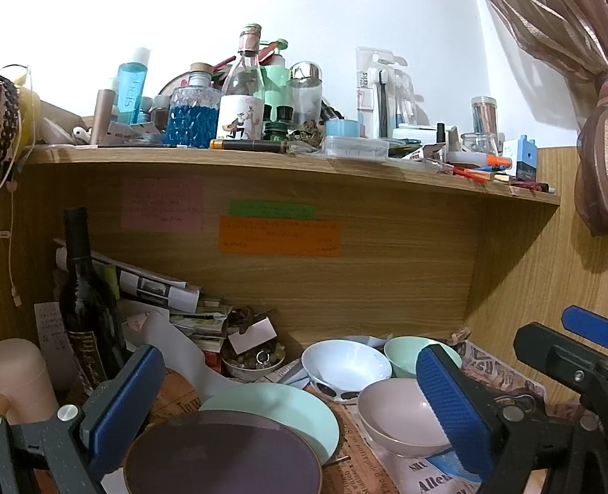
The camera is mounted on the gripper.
Relative to the camera, the round dark purple plate at [223, 475] sits at a depth of twenty-five centimetres.
From where the picture was taken, point [300, 331] is about fifty-seven centimetres away.
Comparing how far point [357, 247] and point [153, 301] are from the camera, the farther is point [357, 247].
Looking through the camera, point [74, 330] is about twenty-six centimetres away.
The depth of point [243, 427] is thirty-two centimetres.
From the lens, point [523, 105] is about forty-eight centimetres away.
Point [86, 40] sits thirty-nine centimetres from the camera.
